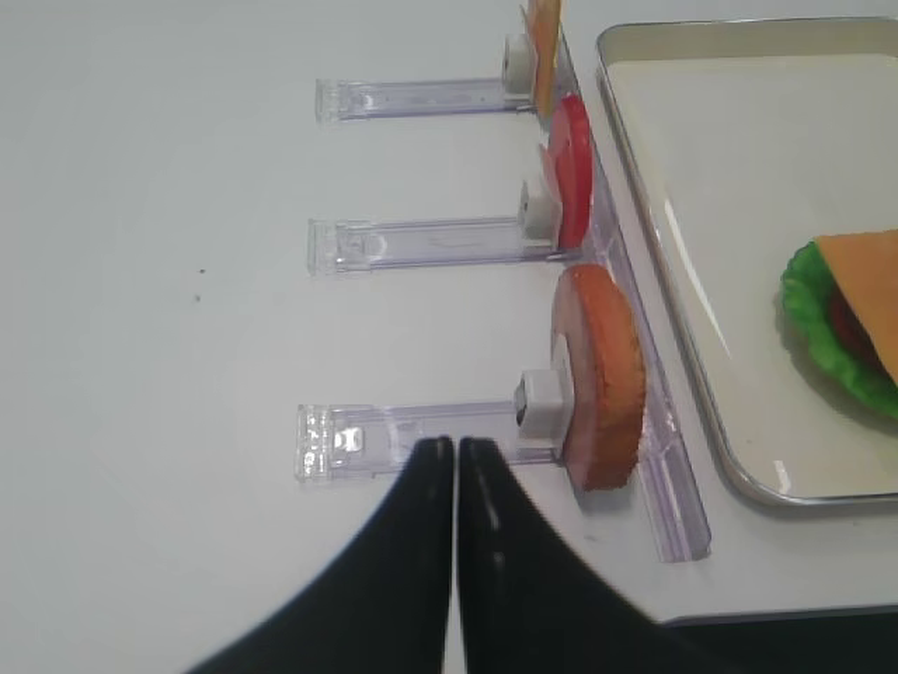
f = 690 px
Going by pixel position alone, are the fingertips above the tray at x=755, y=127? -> no
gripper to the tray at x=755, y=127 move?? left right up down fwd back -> 21.1 centimetres to the right / 1.1 centimetres up / 37.9 centimetres forward
